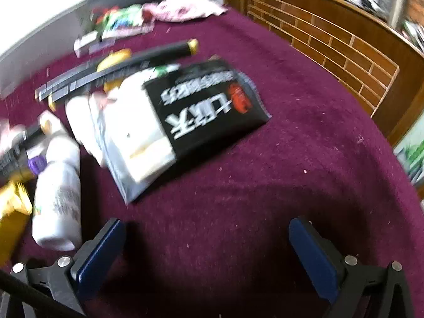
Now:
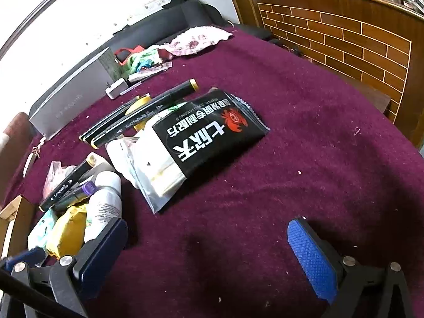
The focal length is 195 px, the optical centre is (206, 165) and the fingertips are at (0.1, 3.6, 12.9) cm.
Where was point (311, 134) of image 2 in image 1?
[315, 132]
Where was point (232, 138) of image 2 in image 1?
[235, 120]
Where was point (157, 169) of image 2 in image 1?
[138, 144]
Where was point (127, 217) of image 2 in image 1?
[87, 205]
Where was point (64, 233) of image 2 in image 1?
[3, 220]
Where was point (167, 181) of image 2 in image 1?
[150, 162]
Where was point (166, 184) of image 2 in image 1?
[147, 165]
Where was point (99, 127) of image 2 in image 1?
[61, 81]
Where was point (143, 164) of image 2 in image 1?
[120, 134]
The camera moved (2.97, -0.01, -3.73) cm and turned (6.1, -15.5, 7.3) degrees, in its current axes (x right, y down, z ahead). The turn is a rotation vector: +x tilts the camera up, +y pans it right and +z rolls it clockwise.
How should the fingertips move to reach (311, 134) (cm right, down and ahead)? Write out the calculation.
Same point in image 1: (315, 132)
Lens distortion: large, but it has little effect on this depth
With the camera's turn undone = (315, 132) rotated by (-6.1, 15.5, -7.3) degrees = (390, 128)
Shift in x = 390 - 311 = 79 px
Pixels from centre = 390 - 206 = 184 px
Depth = (focal length × move right - pixels from centre × move ahead) / shift = (195 × 2.97 - 184 × (-3.73)) / 79 = (579.15 - (-686.32)) / 79 = 1265.47 / 79 = 16.0 cm
Right of the camera ≈ 9.9 cm
Down from the camera ≈ -2.8 cm
From the fingertips = (right, down, depth) - fingertips = (9.9, -2.8, 16.0) - (0.1, 3.6, 12.9) = (9.8, -6.4, 3.1) cm
Between the fingers? no
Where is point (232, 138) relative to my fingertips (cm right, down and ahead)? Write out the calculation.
Same point in image 1: (235, 120)
Lens distortion: small
With the camera's turn undone = (235, 120) rotated by (-6.1, 15.5, -7.3) degrees = (286, 132)
Shift in x = 286 - 232 = 54 px
Pixels from centre = 286 - 206 = 80 px
Depth = (focal length × move right - pixels from centre × move ahead) / shift = (195 × 2.97 - 80 × (-3.73)) / 54 = (579.15 - (-298.4)) / 54 = 877.55 / 54 = 16.3 cm
Right of the camera = (x - centre x) × depth / focal length = (232 - 206) × 16.3 / 195 = 2.2 cm
Down from the camera = (y - centre y) × depth / focal length = (138 - 165) × 16.3 / 195 = -2.3 cm
From the fingertips = (right, down, depth) - fingertips = (2.2, -2.3, 16.3) - (0.1, 3.6, 12.9) = (2.1, -5.9, 3.4) cm
Between the fingers? no
